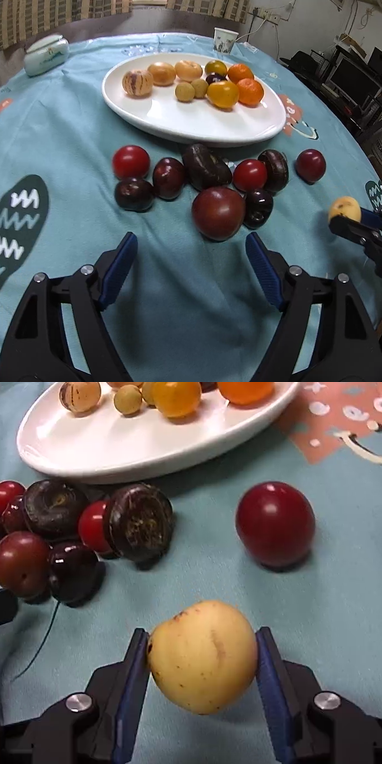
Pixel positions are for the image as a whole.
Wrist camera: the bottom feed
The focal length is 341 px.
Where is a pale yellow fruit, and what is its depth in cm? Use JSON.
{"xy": [202, 657], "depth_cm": 9.7}
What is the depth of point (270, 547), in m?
0.15
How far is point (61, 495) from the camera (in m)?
0.20
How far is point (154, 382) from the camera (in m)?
0.26
